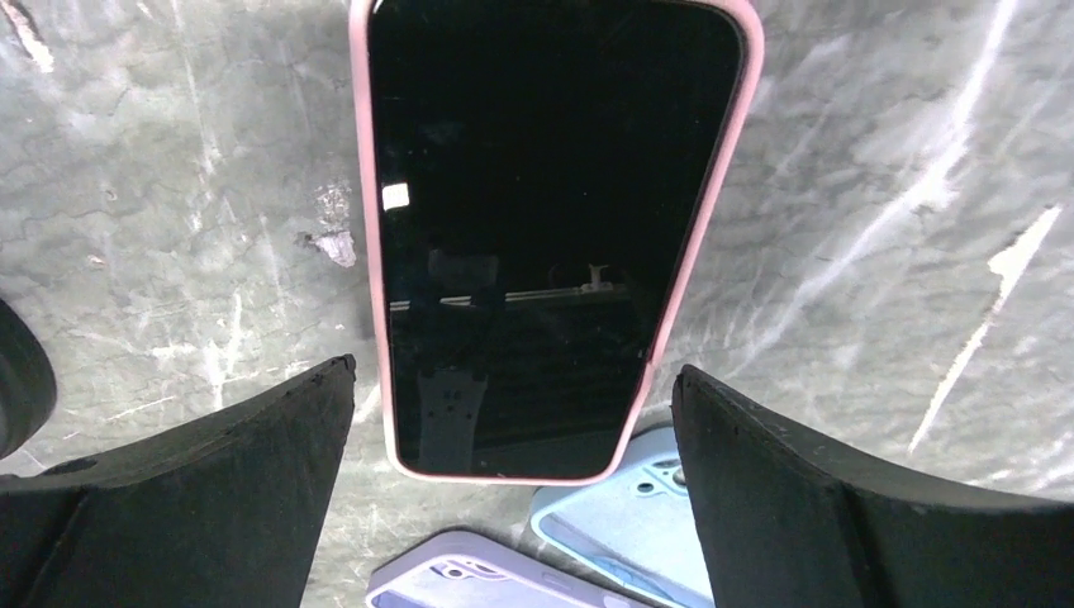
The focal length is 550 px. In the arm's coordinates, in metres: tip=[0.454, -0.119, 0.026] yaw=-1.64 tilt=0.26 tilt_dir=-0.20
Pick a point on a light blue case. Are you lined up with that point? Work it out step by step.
Light blue case: pixel (617, 522)
Spot straight below the gripper: (513, 366)
Offset right in the image ≈ 0.041 m
Offset up in the image ≈ -0.098 m
Image right, in the arm's axes = (cos(yaw), sin(yaw)) = (cos(-1.64), sin(-1.64)) = (-0.069, -0.998)
Image up, in the arm's axes = (-sin(yaw), cos(yaw)) = (0.998, -0.069)
Move = offset right × image right + offset up × image up = 0.041 × (-0.069, -0.998) + (-0.098) × (0.998, -0.069) = (-0.101, -0.034) m
Goal = tip + move = (0.454, -0.119) + (-0.101, -0.034) = (0.353, -0.153) m
Distance to move = √((-0.101)² + (-0.034)²) = 0.107 m
Lined up (within 0.02 m)? 0.107 ≥ 0.02, so no
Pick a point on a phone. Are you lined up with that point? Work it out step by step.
Phone: pixel (550, 110)
Spot straight below the gripper: (513, 366)
Offset right in the image ≈ 0.009 m
Offset up in the image ≈ 0.070 m
Image right, in the arm's axes = (cos(yaw), sin(yaw)) = (cos(-1.64), sin(-1.64)) = (-0.069, -0.998)
Image up, in the arm's axes = (-sin(yaw), cos(yaw)) = (0.998, -0.069)
Move = offset right × image right + offset up × image up = 0.009 × (-0.069, -0.998) + 0.070 × (0.998, -0.069) = (0.069, -0.014) m
Goal = tip + move = (0.454, -0.119) + (0.069, -0.014) = (0.523, -0.133) m
Distance to move = √(0.069² + (-0.014)²) = 0.070 m
Lined up (within 0.02 m)? 0.070 ≥ 0.02, so no
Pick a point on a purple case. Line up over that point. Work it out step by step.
Purple case: pixel (460, 570)
Spot straight below the gripper: (513, 366)
Offset right in the image ≈ -0.026 m
Offset up in the image ≈ -0.137 m
Image right, in the arm's axes = (cos(yaw), sin(yaw)) = (cos(-1.64), sin(-1.64)) = (-0.069, -0.998)
Image up, in the arm's axes = (-sin(yaw), cos(yaw)) = (0.998, -0.069)
Move = offset right × image right + offset up × image up = -0.026 × (-0.069, -0.998) + (-0.137) × (0.998, -0.069) = (-0.135, 0.035) m
Goal = tip + move = (0.454, -0.119) + (-0.135, 0.035) = (0.319, -0.084) m
Distance to move = √((-0.135)² + 0.035²) = 0.139 m
Lined up to begin with (within 0.02 m)? 0.139 ≥ 0.02, so no
